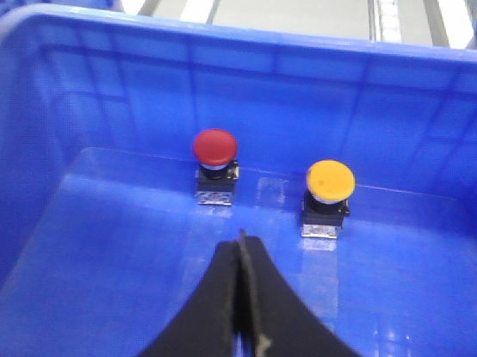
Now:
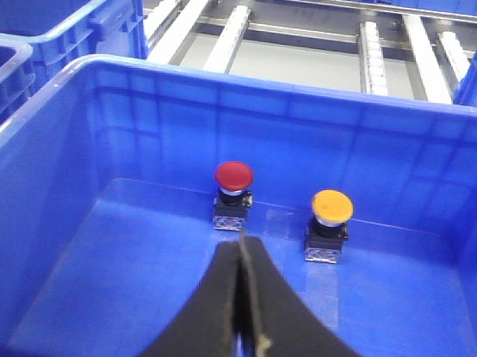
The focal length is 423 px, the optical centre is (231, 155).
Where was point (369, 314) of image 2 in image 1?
[373, 297]
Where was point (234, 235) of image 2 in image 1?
[221, 210]
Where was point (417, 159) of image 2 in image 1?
[433, 118]
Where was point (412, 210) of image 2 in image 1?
[425, 173]
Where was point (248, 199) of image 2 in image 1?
[234, 170]
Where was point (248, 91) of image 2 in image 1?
[225, 45]
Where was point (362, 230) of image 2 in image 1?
[367, 198]
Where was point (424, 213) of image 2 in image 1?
[439, 177]
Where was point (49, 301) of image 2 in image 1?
[13, 298]
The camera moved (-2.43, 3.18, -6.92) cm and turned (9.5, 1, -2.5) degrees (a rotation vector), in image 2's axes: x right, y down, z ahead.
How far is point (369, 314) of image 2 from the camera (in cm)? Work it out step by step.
Same point in image 1: (373, 297)
Lens distortion: small
Corrected for the turn = (373, 297) rotated by (-9.5, -1, 2.5) degrees = (367, 386)
Parallax in y = 386 - 314 = 72 px
Pixels from centre = 386 - 155 = 231 px
Depth = (focal length × move down - pixels from centre × move ahead) / parallax = (423 × 3.18 - 231 × (-6.92)) / 72 = (1345.14 - (-1598.52)) / 72 = 2943.66 / 72 = 40.9 cm
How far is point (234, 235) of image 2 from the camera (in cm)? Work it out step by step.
Same point in image 1: (221, 210)
Lens distortion: small
Corrected for the turn = (221, 210) rotated by (-9.5, -1, 2.5) degrees = (209, 283)
Parallax in y = 283 - 235 = 48 px
Pixels from centre = 283 - 155 = 128 px
Depth = (focal length × move down - pixels from centre × move ahead) / parallax = (423 × 3.18 - 128 × (-6.92)) / 48 = (1345.14 - (-885.76)) / 48 = 2230.9 / 48 = 46.5 cm
